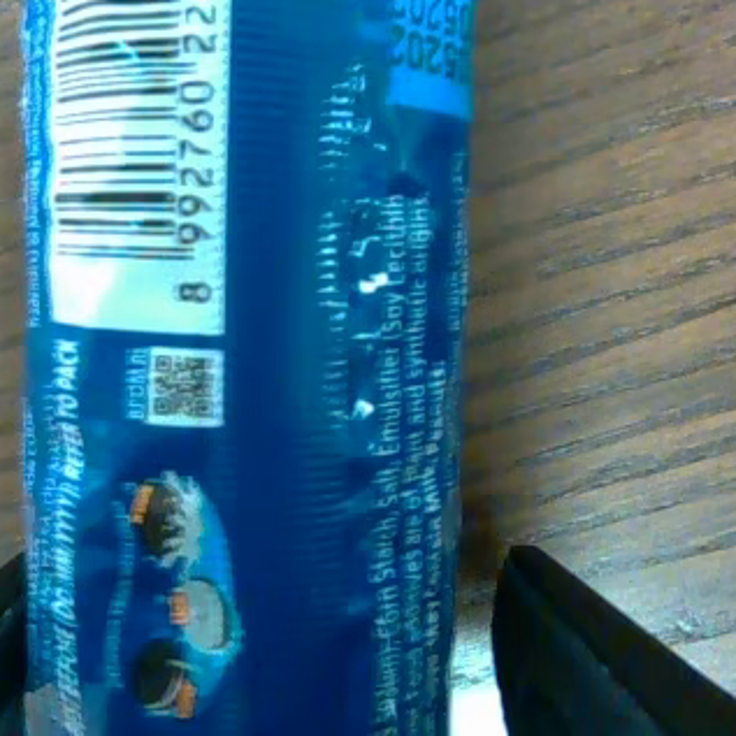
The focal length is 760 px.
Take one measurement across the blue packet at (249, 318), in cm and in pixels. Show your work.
True size: about 3.9 cm
Edges: (29, 318), (463, 318)
Size in the image = 463 - 29 = 434 px
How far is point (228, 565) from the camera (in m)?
0.061
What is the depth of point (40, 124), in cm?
6.4
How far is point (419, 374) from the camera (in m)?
0.066
